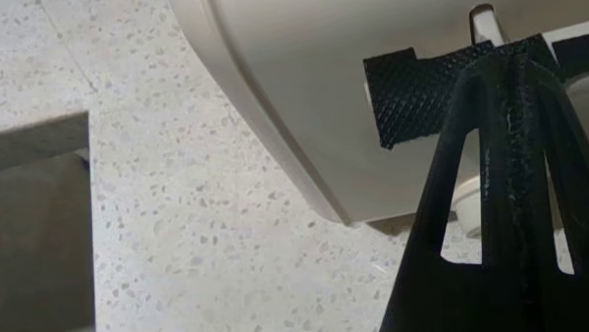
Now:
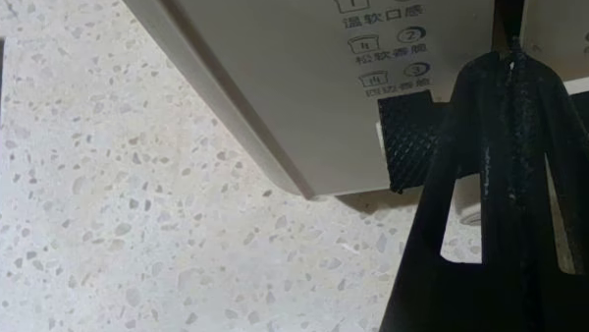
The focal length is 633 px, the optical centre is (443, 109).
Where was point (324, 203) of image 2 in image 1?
[358, 229]
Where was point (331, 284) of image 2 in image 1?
[368, 295]
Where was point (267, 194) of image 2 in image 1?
[311, 225]
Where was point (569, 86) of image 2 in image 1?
hidden
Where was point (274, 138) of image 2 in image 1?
[323, 181]
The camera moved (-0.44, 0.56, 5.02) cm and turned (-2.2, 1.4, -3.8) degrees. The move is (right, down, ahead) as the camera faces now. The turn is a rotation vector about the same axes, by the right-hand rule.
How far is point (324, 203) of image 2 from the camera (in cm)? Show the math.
Same point in image 1: (358, 229)
Lens distortion: small
Corrected for the turn = (358, 229) rotated by (2.2, -1.4, 3.8) degrees = (336, 198)
Shift in x = 336 − 324 = 12 px
Pixels from centre = 336 − 443 = -107 px
Depth = (focal length × move right − pixels from centre × move ahead) / shift = (633 × (-0.44) − (-107) × 5.02) / 12 = (-278.52 − (-537.14)) / 12 = 258.62 / 12 = 21.6 cm
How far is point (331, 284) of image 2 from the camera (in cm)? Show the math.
Same point in image 1: (368, 295)
Lens distortion: small
Corrected for the turn = (368, 295) rotated by (2.2, -1.4, 3.8) degrees = (342, 264)
Shift in y = 264 − 284 = -20 px
Pixels from centre = 264 − 109 = 155 px
Depth = (focal length × move down − pixels from centre × move ahead) / shift = (633 × 0.56 − 155 × 5.02) / (-20) = (354.48 − 778.1) / (-20) = -423.62 / (-20) = 21.2 cm
